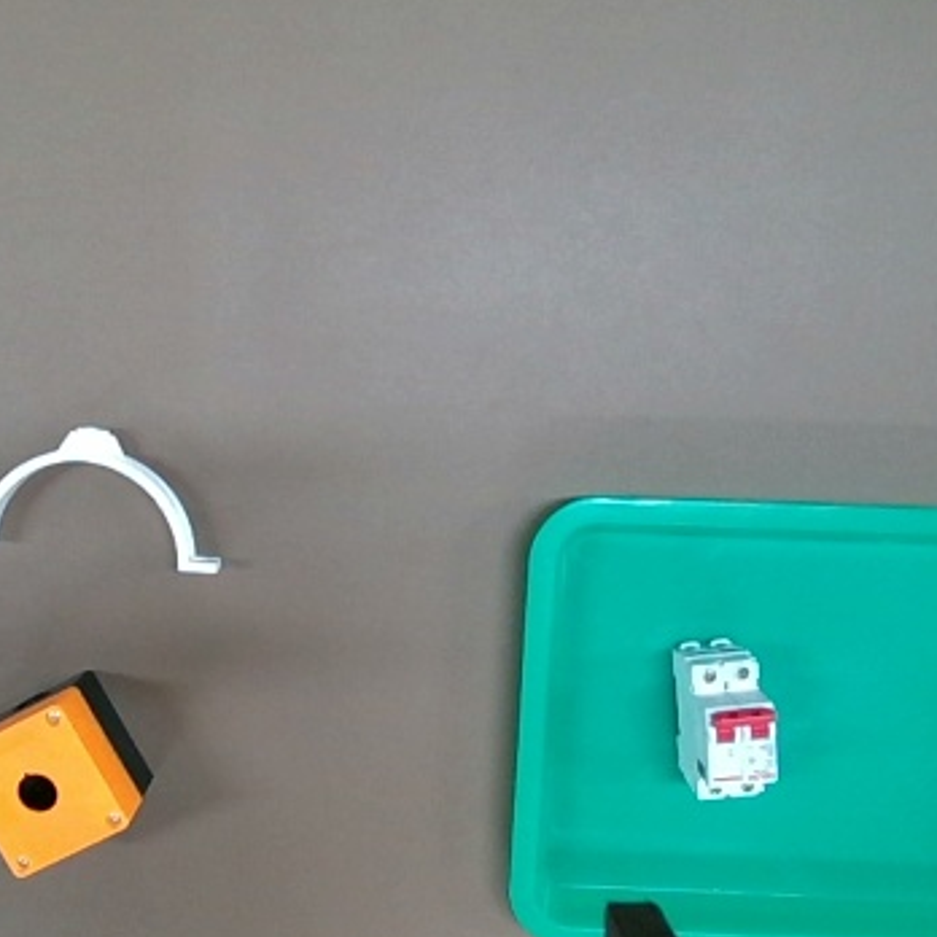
How much distance lies between the breaker at (728,722) and the white curved clip at (87,445), point to point? -> They're about 368 mm apart.
Confirm or deny: the breaker at (728,722) is wider than 21 mm. (Y/N) -> Y
Compute the real length of the breaker at (728,722). -> Approximately 85 mm.
